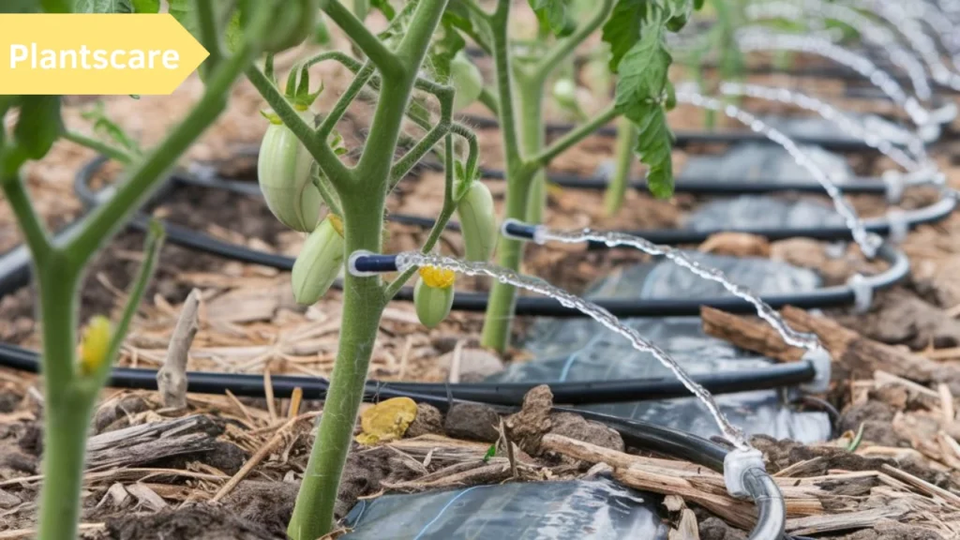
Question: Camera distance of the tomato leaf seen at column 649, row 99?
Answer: The tomato leaf seen at column 649, row 99 sits about 1095 millimetres away.

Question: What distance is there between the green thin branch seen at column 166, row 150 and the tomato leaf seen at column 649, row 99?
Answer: About 474 millimetres apart.

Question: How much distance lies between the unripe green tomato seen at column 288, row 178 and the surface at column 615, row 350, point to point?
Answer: It comes to 477 millimetres.

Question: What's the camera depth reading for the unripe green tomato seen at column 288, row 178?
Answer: Maybe 911 millimetres.

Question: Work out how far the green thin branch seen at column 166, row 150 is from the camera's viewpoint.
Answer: The depth is 697 millimetres.

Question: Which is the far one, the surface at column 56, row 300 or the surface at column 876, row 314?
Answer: The surface at column 876, row 314.

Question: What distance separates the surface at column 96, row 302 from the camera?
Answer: Maybe 1475 millimetres.

